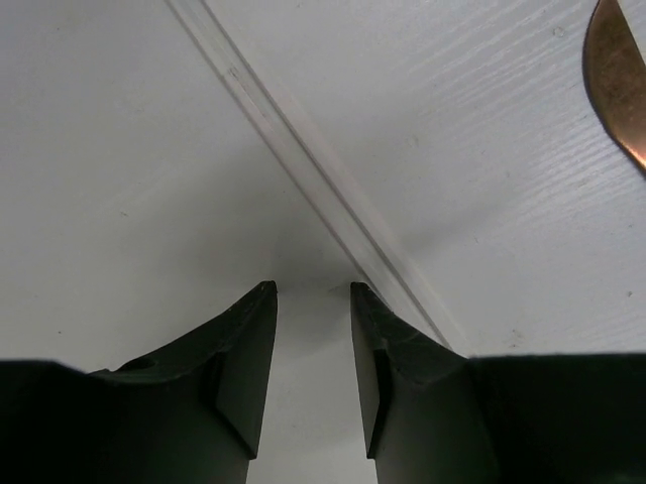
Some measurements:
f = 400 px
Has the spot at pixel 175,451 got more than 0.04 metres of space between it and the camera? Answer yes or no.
Yes.

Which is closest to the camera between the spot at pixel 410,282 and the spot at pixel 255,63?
The spot at pixel 255,63.

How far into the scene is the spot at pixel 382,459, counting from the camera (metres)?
0.071 metres.

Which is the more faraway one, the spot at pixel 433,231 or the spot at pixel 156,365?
The spot at pixel 433,231.

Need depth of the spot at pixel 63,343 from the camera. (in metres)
0.175 metres.

